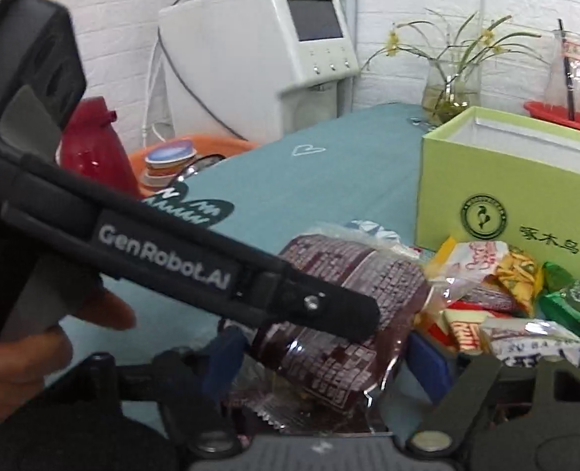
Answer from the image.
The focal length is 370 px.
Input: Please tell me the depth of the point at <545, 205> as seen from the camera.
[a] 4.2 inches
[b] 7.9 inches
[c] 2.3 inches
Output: b
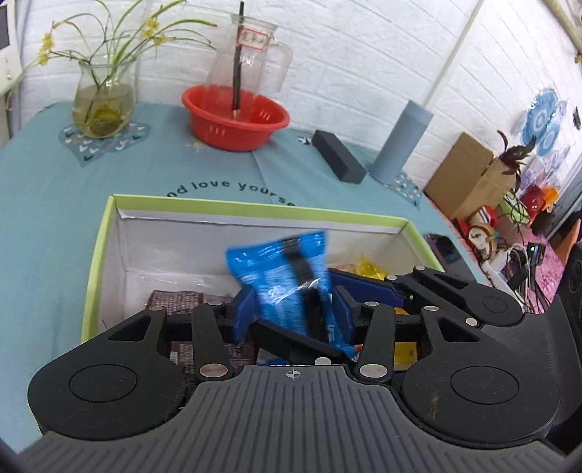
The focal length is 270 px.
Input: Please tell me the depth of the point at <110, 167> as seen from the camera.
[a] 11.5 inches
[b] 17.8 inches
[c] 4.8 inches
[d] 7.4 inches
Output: a
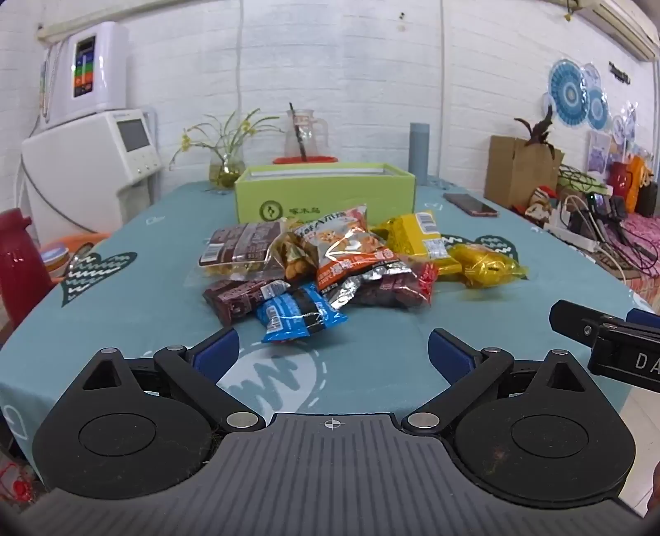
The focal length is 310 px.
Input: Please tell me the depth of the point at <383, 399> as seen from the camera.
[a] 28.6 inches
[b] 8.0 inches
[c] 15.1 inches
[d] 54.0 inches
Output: b
